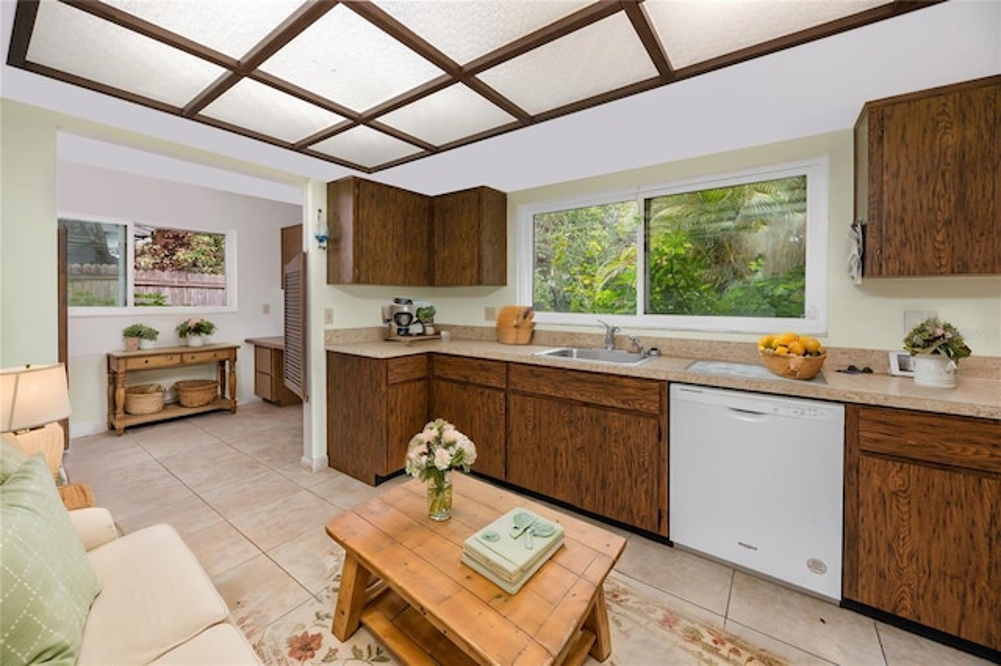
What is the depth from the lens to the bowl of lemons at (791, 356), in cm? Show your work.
Opposite edges: (756, 345), (825, 359)
Physical size parallel to the image plane ≈ 33.3 cm
Apparent size = √((825 − 756)² + (359 − 345)²) = 70 px
Focal length ≈ 410 px
Distance from the camera = focal length × physical size / apparent size = 410 × 33.3 / 70 = 195.0 cm
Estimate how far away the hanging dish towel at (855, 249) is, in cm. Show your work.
Opposite edges: (857, 222), (855, 284)
Physical size parallel to the image plane ≈ 31.2 cm
Apparent size = √((857 − 855)² + (284 − 222)²) = 62 px
Distance from the camera = focal length × physical size / apparent size = 410 × 31.2 / 62 = 206.3 cm
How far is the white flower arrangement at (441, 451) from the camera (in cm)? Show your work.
Opposite edges: (406, 453), (477, 453)
Physical size parallel to the image plane ≈ 26.9 cm
Apparent size = 477 − 406 = 71 px
Distance from the camera = focal length × physical size / apparent size = 410 × 26.9 / 71 = 155.3 cm
